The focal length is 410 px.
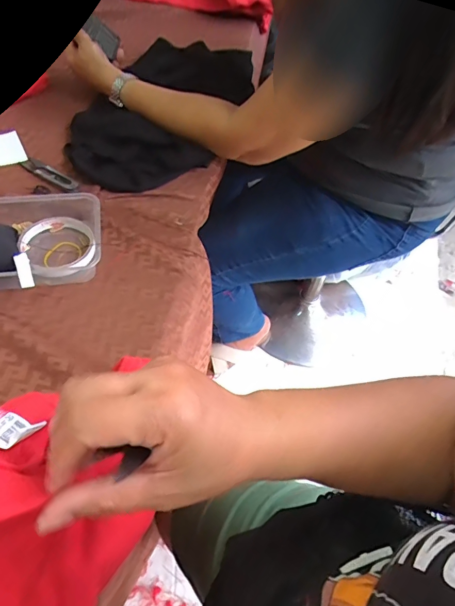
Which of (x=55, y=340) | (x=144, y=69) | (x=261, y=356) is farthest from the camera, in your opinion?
(x=261, y=356)

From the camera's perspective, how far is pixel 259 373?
1.14 meters

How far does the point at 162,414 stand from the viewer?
0.18 meters

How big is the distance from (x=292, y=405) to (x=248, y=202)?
0.55 metres

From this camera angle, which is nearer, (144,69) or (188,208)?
(188,208)

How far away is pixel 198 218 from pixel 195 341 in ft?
0.54

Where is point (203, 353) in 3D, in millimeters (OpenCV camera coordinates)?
(-36, 76, 612)

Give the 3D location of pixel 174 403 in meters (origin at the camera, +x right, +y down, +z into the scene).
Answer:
(-0.025, 0.046, 0.188)

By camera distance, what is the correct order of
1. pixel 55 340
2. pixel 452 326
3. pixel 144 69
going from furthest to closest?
pixel 452 326 → pixel 144 69 → pixel 55 340

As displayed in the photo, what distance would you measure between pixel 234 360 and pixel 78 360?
764mm

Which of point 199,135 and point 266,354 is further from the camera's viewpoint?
point 266,354

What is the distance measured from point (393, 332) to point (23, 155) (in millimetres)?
1137

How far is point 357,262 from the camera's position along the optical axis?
73.9cm

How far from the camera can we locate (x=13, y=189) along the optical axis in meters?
0.52

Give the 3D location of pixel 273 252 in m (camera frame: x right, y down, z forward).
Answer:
(0.083, -0.090, 0.737)

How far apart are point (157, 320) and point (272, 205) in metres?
0.39

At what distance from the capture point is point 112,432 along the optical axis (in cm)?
17.8

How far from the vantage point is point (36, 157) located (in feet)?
1.92

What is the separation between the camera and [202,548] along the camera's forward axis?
0.47m

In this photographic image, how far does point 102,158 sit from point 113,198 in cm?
7.5

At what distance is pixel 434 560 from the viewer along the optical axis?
0.637ft

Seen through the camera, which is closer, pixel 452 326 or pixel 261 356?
pixel 261 356

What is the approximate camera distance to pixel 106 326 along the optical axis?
425mm
